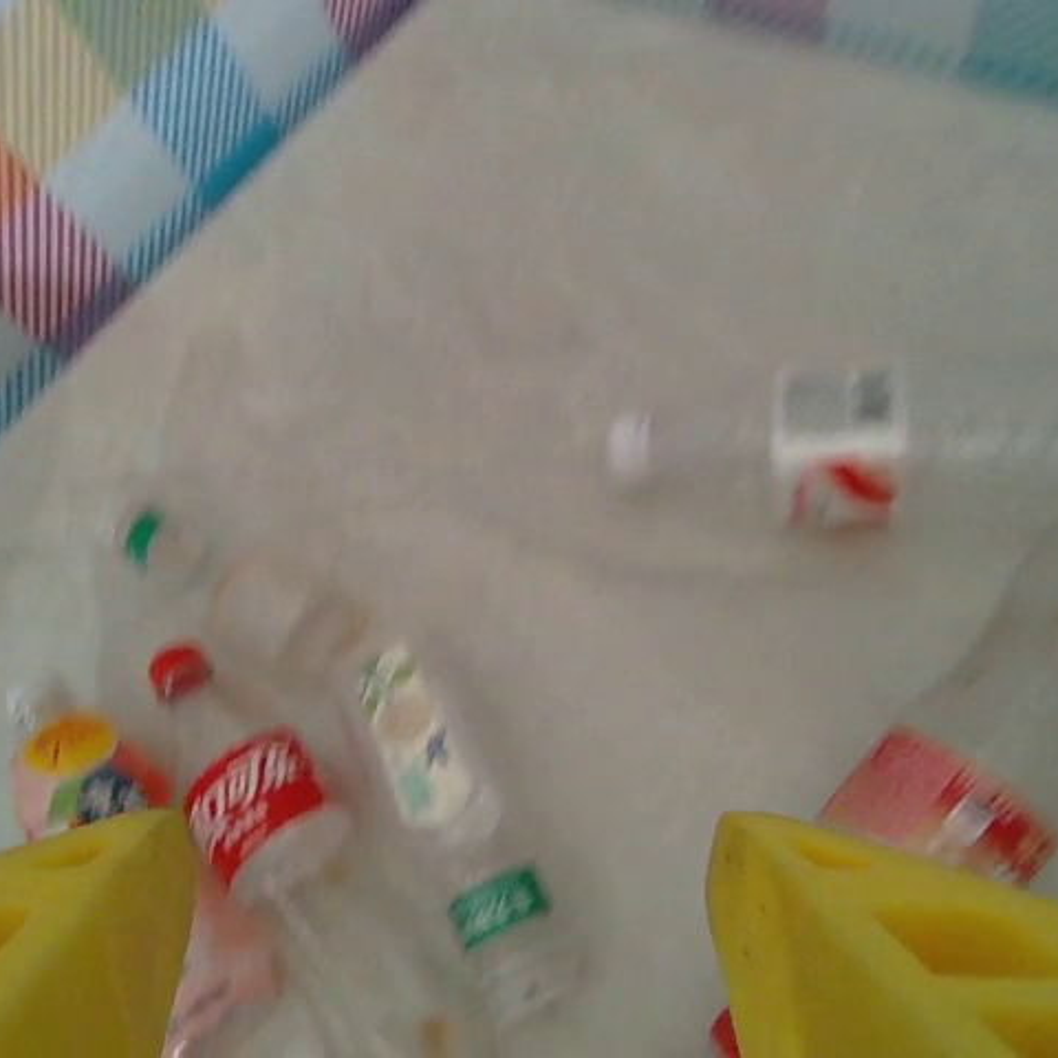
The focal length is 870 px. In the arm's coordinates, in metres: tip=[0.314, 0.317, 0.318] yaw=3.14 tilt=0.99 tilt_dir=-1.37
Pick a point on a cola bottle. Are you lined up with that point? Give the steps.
Cola bottle: pixel (250, 805)
Spot straight below the gripper: (673, 961)
Offset right in the picture ≈ -0.161 m
Offset up in the picture ≈ 0.060 m
Picture right, in the arm's axes = (cos(yaw), sin(yaw)) = (cos(3.14), sin(3.14)) = (-1.000, 0.002)
Picture up, in the arm's axes = (-sin(yaw), cos(yaw)) = (-0.002, -1.000)
Move = offset right * picture right + offset up * picture up = -0.161 * (-1.000, 0.002) + 0.060 * (-0.002, -1.000) = (0.161, -0.060) m
Target = tip + move = (0.314, 0.317) + (0.161, -0.060) = (0.475, 0.257) m
Distance to move = sqrt(0.161^2 + (-0.060)^2) = 0.172 m
Lined up (within 0.02 m)? 0.172 >= 0.02, so no
